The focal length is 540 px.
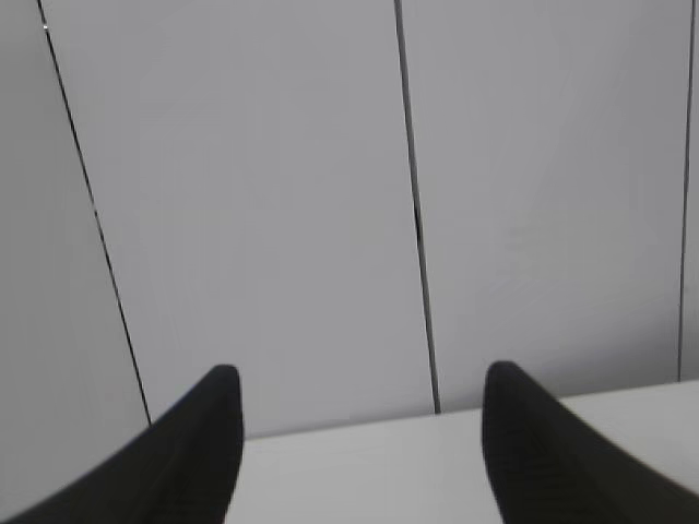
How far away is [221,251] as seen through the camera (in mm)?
686

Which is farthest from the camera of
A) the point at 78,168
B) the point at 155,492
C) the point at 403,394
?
the point at 403,394

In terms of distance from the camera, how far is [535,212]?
693mm

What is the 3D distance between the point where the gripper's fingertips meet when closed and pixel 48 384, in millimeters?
545

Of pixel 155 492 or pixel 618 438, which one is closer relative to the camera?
pixel 155 492

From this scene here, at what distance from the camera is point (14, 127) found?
547 mm

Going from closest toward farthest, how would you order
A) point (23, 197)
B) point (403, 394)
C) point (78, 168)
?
point (23, 197)
point (78, 168)
point (403, 394)

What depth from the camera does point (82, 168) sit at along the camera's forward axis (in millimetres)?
649

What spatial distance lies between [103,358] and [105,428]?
0.081m

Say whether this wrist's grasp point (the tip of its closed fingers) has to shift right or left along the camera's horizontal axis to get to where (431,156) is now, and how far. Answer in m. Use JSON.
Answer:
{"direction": "right", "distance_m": 0.099}

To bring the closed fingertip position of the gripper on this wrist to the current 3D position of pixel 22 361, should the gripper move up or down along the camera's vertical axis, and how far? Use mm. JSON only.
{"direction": "down", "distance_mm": 82}

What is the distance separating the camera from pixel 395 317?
722 millimetres

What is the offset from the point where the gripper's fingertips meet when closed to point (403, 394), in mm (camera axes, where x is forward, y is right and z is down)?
(633, 73, 179)

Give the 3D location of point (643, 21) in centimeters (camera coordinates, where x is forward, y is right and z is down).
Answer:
(63.3, 34.4, -26.1)

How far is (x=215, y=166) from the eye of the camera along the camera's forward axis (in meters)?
0.655

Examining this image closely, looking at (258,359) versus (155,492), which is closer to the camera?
(155,492)

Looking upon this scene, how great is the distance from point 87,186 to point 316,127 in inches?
11.24

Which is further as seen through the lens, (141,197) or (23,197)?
(141,197)

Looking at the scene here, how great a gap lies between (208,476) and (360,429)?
26.10 inches

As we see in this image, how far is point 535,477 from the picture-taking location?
9.1 centimetres

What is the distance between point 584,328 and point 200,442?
74.8 centimetres

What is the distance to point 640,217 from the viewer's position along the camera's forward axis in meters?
0.706

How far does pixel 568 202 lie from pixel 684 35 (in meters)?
0.232

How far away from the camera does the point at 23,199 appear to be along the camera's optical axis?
549 mm

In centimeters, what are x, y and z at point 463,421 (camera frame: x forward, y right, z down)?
(71.0, 15.0, 23.4)

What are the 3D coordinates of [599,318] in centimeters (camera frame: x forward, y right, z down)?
(74.5, 34.3, 10.2)

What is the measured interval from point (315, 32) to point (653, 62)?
40.4 centimetres
